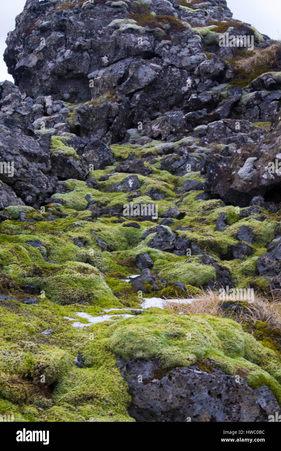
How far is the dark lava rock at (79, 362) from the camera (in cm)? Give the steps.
Endpoints: (79, 354), (79, 367)
True size ≈ 21.8 cm
Apparent size = 367 - 354 = 13 px
Focal length ≈ 330 px
Distance = focal length · true size / apparent size = 330 · 21.8 / 13 = 553.4 cm
